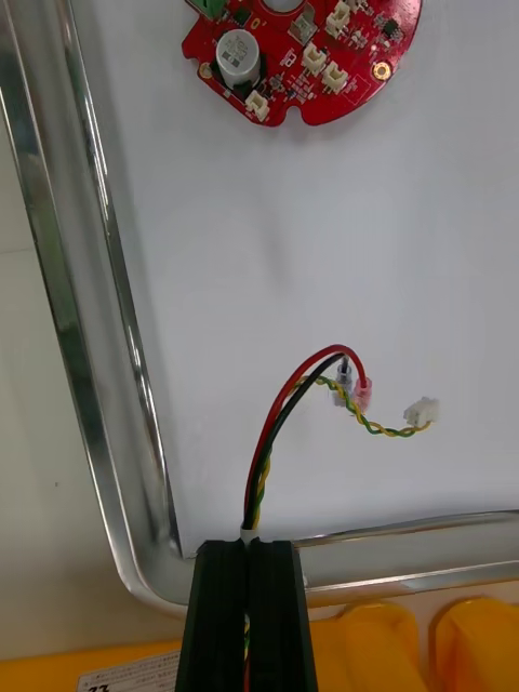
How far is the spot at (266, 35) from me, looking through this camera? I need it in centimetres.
16.6 cm

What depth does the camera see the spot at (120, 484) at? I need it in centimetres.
19.0 cm

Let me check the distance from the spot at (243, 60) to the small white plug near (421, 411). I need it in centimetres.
17.3 cm

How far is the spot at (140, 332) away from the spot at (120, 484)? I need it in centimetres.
7.0 cm

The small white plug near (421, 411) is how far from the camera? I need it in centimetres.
21.4 cm

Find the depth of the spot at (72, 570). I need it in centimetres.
23.7 cm

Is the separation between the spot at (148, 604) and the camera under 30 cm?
yep

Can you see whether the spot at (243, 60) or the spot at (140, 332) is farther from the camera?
the spot at (140, 332)

